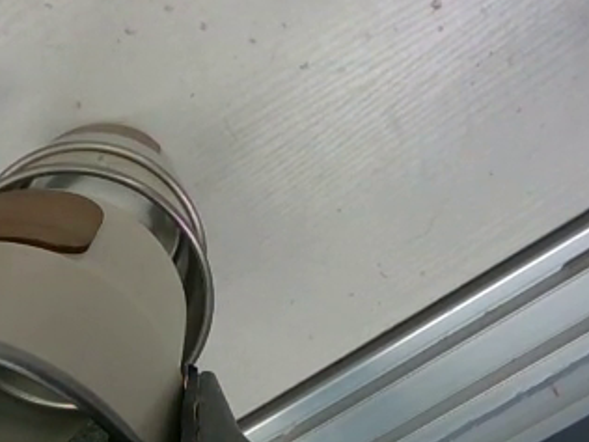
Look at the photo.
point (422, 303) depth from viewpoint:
0.35 m
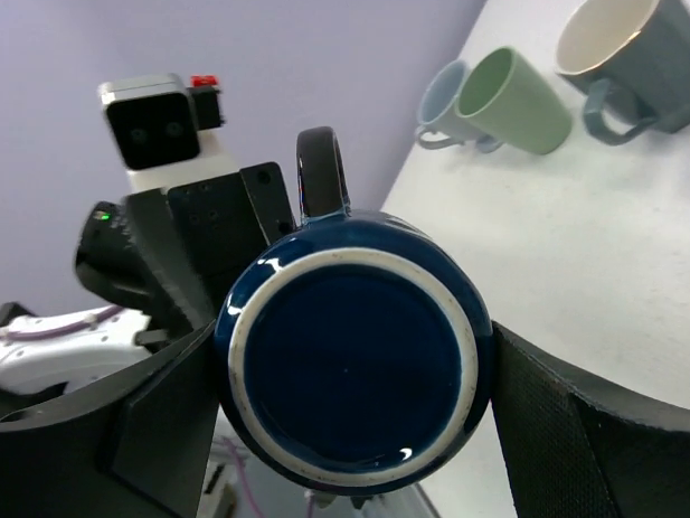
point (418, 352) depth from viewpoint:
0.11 m
